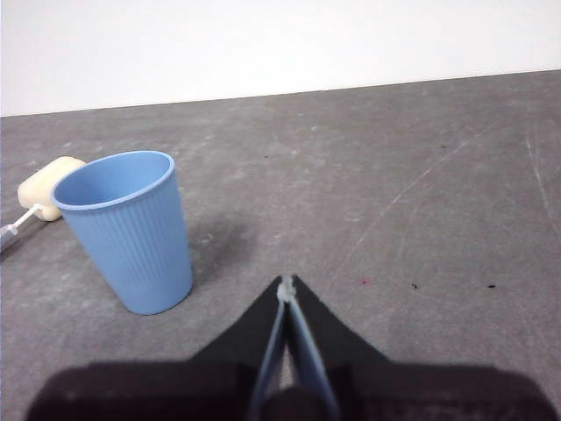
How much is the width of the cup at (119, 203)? 7.1 cm
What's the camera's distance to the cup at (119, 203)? 24.3 cm
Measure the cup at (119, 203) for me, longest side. 12.2 cm
